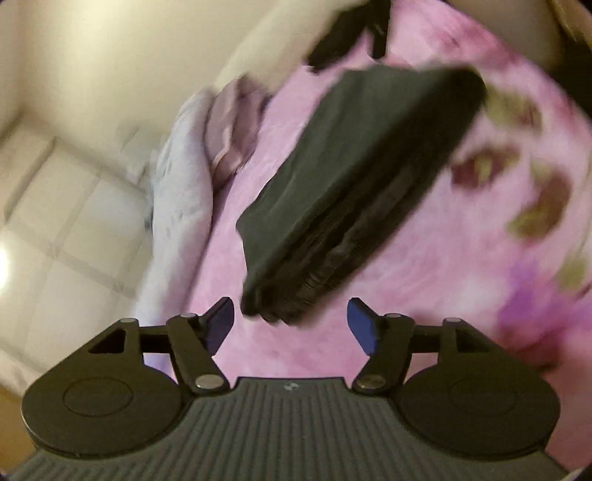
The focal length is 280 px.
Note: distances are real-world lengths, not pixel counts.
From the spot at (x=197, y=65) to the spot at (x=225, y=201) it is 91.5 cm.
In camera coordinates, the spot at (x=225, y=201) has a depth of 84.9 cm.
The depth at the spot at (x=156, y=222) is 87.9 cm.
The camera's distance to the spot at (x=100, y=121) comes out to 154.4 cm.
